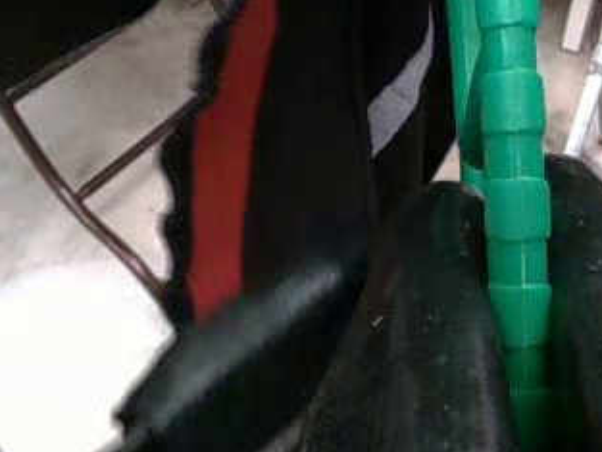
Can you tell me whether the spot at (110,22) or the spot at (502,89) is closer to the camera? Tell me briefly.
The spot at (502,89), by the look of it.
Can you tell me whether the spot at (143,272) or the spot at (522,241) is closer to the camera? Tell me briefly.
The spot at (522,241), by the look of it.
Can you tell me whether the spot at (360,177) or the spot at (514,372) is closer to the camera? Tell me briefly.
The spot at (514,372), by the look of it.
